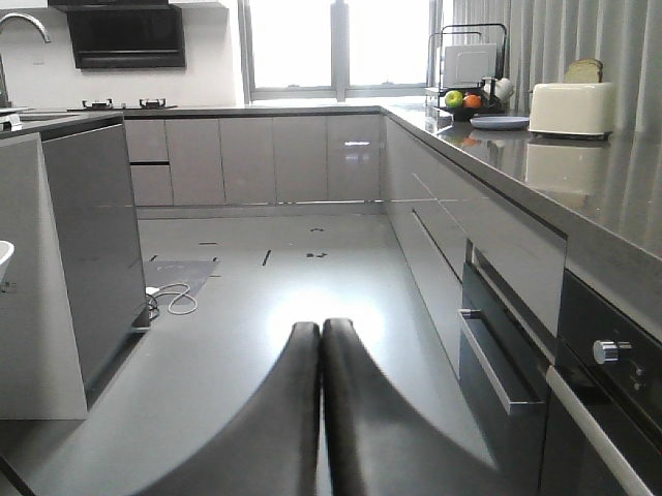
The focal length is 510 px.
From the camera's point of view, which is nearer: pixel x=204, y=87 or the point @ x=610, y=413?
point @ x=610, y=413
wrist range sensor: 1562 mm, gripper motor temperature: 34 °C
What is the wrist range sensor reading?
The wrist range sensor reads 1562 mm.
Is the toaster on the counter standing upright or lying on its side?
The toaster is standing upright.
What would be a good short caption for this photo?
A modern kitchen with an empty floor
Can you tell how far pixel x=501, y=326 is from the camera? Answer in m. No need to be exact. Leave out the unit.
1.1
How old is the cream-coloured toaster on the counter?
The photo doesn't show the toaster's age, so I can't tell.
